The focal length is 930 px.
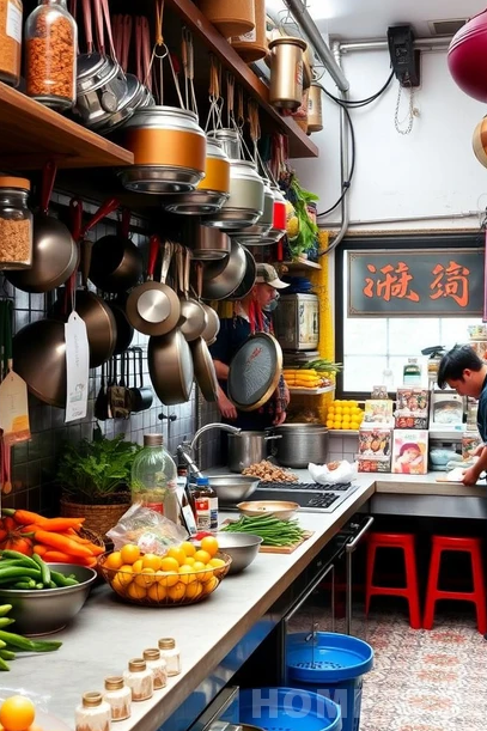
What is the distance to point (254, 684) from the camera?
337 cm

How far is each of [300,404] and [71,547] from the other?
3902 millimetres

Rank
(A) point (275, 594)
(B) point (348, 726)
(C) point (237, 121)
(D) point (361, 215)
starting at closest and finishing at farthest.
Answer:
(A) point (275, 594) → (B) point (348, 726) → (C) point (237, 121) → (D) point (361, 215)

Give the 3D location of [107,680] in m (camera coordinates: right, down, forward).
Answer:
(-0.28, 0.64, 1.89)

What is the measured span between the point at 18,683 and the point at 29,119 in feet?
4.12

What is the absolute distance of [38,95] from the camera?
216 cm

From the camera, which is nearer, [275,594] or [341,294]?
[275,594]

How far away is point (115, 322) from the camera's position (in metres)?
3.27

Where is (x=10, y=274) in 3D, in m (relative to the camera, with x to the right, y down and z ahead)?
(-0.71, -0.28, 2.80)

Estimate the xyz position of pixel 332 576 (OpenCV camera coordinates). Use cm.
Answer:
(40, 94, 415)

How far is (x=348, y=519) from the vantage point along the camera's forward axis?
4603 mm

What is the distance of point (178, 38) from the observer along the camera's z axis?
3.50m

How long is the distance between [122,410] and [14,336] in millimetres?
969

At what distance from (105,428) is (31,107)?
6.82 feet

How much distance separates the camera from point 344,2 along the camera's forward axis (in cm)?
576

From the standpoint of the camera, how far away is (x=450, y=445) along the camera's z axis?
6.14 metres

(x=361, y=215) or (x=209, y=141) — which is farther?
(x=361, y=215)

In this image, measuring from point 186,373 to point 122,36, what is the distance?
126cm

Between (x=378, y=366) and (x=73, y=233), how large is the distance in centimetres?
401

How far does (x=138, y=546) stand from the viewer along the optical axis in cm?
274

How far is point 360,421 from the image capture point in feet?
20.9

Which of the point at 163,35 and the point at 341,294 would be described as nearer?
the point at 163,35

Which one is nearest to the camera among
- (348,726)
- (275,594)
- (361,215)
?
(275,594)
